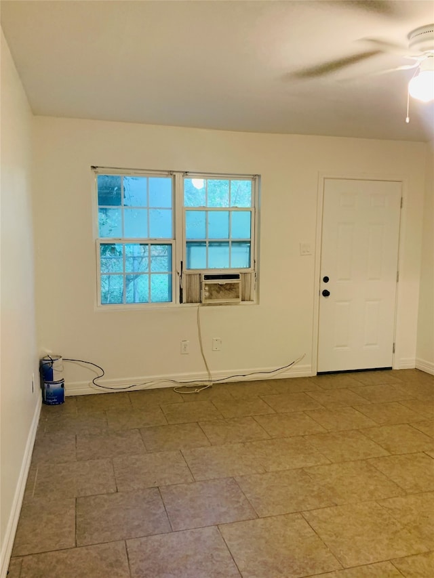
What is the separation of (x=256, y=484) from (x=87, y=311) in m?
2.15

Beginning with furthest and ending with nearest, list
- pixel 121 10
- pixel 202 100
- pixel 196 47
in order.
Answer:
pixel 202 100, pixel 196 47, pixel 121 10

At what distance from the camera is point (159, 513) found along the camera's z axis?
93.1 inches

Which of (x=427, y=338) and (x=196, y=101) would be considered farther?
(x=427, y=338)

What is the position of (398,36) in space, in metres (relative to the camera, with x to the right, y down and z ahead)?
(0.87, -1.21, 2.22)

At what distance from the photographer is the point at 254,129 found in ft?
13.6

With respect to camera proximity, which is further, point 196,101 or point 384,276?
point 384,276

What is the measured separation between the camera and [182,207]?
13.9ft

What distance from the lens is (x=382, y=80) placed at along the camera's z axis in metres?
2.86

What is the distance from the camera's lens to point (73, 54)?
8.14ft

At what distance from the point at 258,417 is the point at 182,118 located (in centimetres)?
249

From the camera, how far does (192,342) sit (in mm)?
4367

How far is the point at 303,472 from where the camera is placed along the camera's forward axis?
2.79m

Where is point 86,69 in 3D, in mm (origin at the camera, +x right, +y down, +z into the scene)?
(-758, -1275, 2686)

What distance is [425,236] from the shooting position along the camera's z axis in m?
4.88

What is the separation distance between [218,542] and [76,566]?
2.07 ft

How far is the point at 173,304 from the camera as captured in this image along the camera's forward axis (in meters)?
4.34

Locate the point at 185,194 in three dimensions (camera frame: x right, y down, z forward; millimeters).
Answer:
(-291, -871, 4273)

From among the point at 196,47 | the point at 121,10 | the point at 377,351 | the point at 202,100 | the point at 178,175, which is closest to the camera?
the point at 121,10

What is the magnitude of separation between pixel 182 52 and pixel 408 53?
1187 mm

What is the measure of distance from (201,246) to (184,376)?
48.9 inches

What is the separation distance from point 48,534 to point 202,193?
120 inches

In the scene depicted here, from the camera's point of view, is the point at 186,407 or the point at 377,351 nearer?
the point at 186,407
